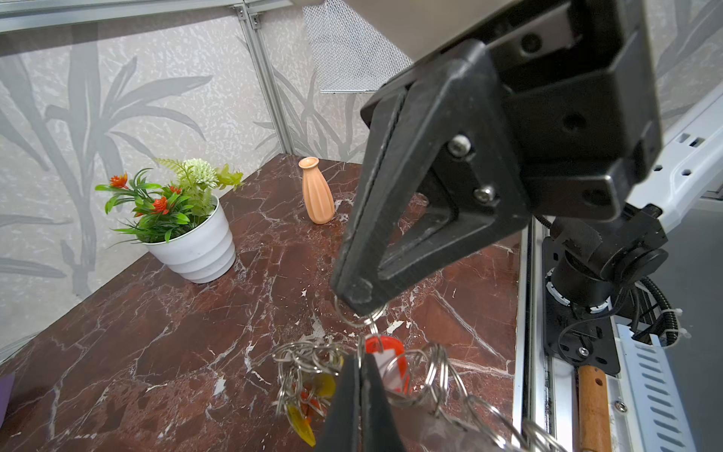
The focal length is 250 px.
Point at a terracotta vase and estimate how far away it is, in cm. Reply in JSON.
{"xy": [317, 193], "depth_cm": 50.1}
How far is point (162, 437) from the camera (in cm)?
30.0
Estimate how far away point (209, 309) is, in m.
0.42
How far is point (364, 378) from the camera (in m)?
0.08
